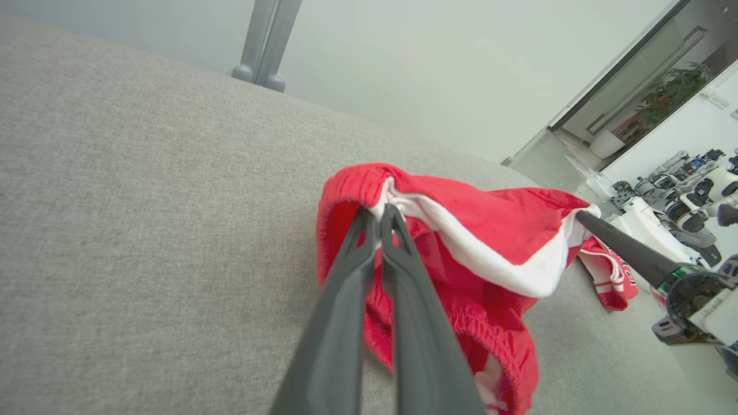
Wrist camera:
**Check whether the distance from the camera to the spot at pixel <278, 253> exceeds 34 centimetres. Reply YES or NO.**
NO

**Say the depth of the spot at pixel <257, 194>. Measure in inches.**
approx. 7.7 inches

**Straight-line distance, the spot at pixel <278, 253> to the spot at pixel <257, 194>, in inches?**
approx. 1.9 inches

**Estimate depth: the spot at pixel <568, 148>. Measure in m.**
approx. 3.990 metres

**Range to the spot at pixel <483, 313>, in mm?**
approx. 163 millimetres

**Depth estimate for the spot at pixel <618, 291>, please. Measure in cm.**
approx. 34.8 centimetres

